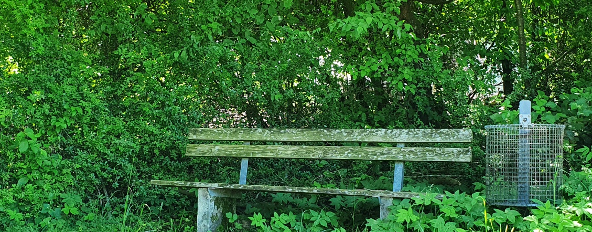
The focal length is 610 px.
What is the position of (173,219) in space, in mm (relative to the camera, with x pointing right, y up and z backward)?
(-1037, -873, -5119)

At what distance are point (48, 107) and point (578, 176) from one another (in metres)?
3.83

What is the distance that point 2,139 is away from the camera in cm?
459

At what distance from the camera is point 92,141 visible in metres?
4.91

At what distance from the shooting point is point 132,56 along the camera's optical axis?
5168mm

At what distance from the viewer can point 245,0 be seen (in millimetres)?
5640

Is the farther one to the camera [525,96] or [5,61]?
[525,96]

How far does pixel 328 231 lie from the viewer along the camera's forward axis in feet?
14.5

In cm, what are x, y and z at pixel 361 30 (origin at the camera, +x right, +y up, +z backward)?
(55, 72, -528)

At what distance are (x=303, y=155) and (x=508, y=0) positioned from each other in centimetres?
316

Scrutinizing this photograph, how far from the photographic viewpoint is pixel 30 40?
4.74 m

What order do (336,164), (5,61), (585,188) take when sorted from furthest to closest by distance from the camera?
(336,164)
(5,61)
(585,188)

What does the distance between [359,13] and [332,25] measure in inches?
10.1

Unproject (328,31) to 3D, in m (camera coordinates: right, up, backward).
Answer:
(0.31, 0.83, -6.12)

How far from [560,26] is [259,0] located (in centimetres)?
335

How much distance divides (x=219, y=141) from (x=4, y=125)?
5.88 ft

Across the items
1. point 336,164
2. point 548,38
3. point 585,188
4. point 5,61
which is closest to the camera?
point 585,188

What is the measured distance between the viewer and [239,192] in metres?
5.00

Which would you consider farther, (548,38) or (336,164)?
(548,38)

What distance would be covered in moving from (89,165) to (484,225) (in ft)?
10.1

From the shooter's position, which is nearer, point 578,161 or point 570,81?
point 578,161

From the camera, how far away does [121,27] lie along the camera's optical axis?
5.25 metres

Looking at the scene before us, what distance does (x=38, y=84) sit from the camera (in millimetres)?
4758
